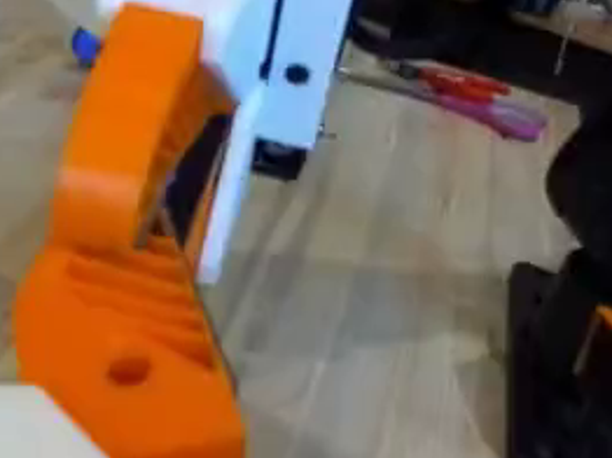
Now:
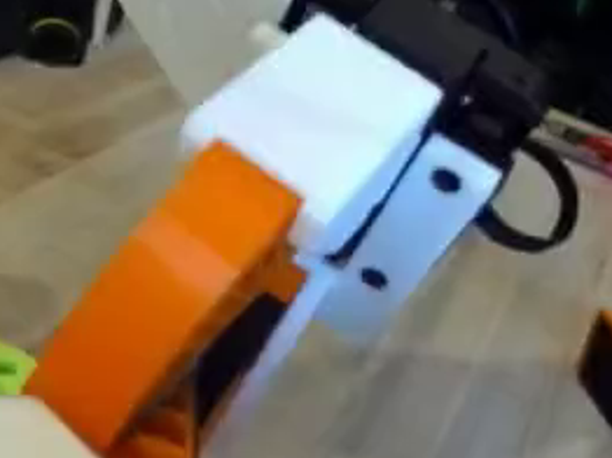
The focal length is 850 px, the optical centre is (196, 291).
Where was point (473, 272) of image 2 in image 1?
[325, 217]
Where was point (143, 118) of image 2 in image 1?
out of view
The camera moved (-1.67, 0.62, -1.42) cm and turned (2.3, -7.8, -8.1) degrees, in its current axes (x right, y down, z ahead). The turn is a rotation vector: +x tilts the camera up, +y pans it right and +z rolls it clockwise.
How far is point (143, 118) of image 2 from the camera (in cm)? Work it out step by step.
In image 1: out of view, so can't triangulate
Depth: about 64.6 cm
